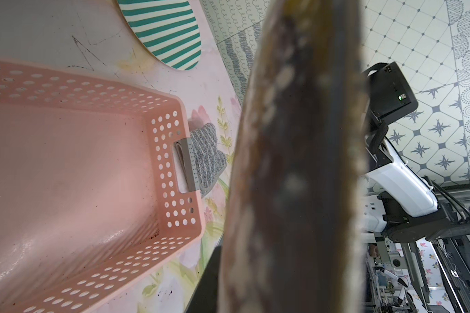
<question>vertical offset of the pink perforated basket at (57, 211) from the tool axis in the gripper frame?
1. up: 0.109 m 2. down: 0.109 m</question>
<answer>2</answer>
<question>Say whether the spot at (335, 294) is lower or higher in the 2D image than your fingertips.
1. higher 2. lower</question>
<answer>2</answer>
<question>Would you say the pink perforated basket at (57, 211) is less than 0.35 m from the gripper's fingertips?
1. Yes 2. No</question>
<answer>1</answer>
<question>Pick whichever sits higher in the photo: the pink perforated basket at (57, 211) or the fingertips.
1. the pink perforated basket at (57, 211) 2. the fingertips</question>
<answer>1</answer>
